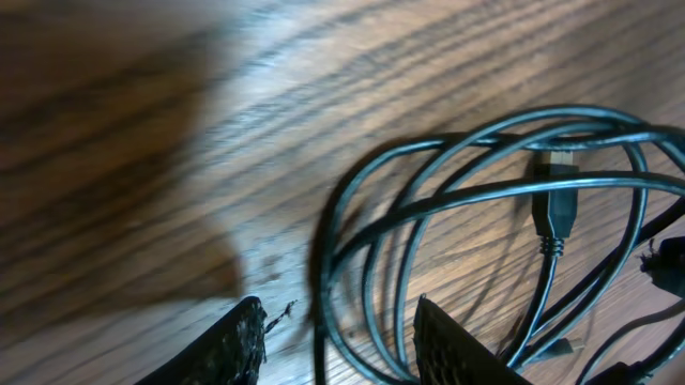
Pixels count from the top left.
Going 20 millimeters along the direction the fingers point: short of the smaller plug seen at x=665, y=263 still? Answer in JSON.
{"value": true}
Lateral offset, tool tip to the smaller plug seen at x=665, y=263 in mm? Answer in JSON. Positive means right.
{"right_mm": 123}
